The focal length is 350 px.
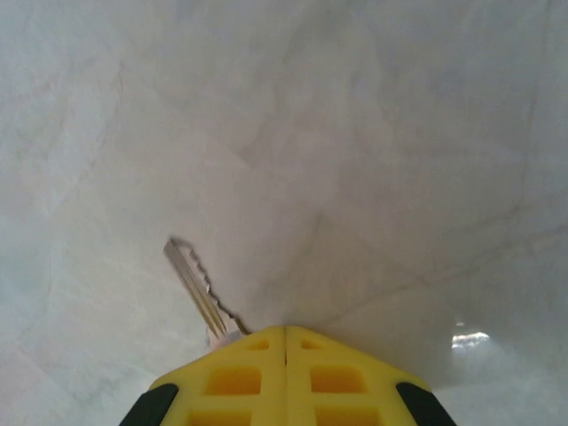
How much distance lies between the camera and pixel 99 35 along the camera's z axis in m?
0.08

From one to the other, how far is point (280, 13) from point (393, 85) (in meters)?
0.03

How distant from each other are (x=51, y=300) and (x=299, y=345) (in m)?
0.11

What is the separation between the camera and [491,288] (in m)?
0.07

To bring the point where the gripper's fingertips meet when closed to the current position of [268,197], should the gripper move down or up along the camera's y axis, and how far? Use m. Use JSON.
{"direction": "up", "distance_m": 0.039}

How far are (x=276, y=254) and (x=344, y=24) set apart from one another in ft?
0.17

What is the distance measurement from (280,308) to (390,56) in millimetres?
63

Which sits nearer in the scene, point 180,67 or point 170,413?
point 170,413

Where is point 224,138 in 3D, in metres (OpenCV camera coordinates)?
(-0.013, -0.017, 0.079)

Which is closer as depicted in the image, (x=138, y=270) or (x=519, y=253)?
(x=519, y=253)

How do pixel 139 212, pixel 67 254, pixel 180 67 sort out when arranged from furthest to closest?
pixel 67 254 → pixel 139 212 → pixel 180 67

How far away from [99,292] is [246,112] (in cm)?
8.6

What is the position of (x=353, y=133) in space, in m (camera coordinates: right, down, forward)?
(0.014, -0.016, 0.068)

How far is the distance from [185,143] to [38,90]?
5.0cm

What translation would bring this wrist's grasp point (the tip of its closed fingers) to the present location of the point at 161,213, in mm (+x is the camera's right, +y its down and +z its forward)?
(-34, -35, 2)

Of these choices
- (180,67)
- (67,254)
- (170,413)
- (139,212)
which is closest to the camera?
(170,413)

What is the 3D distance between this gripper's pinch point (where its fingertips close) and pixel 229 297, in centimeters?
2.0

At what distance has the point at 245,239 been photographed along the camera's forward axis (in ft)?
0.29

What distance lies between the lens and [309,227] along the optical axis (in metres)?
0.08

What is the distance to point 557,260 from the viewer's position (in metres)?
0.06

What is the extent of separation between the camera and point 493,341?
0.07 meters

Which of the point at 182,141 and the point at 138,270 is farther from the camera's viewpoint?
the point at 138,270

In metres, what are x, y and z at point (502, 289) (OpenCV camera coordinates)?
(0.043, 0.015, 0.067)

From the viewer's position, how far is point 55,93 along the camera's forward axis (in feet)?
0.31

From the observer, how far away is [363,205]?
72 millimetres

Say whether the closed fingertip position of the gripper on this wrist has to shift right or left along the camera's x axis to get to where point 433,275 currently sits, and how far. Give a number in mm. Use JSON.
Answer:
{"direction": "right", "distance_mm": 30}

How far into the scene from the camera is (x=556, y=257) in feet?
0.20
